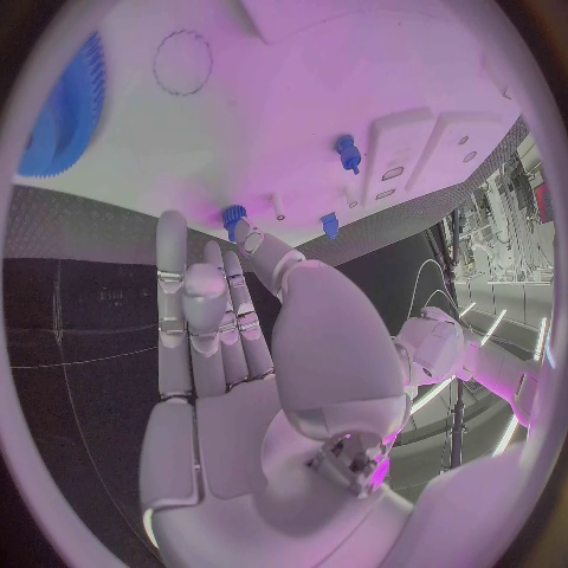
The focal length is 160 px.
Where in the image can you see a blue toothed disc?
[65,107]

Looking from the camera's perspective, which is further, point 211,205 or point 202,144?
point 211,205

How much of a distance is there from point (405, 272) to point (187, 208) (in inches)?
30.25

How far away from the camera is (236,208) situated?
12.6 centimetres

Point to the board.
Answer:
(296, 71)

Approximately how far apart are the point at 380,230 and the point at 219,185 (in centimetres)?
35.7

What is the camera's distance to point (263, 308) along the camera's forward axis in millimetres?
960

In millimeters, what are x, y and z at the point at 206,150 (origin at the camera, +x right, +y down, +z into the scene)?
(-41, -60, 72)

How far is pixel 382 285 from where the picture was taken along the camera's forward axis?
2.012 feet

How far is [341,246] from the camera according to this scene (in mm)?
368

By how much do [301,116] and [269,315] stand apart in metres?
0.916

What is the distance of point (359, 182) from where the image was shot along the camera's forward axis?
0.454ft

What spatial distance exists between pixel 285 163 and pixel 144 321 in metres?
0.637

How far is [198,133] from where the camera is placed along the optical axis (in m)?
0.061

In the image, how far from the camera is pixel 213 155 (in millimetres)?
77

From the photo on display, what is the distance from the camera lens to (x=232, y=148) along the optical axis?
0.254ft

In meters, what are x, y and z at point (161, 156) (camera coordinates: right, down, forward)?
(-0.064, -0.055, 0.062)

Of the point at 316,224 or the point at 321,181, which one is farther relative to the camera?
the point at 316,224

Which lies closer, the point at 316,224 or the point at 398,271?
the point at 316,224
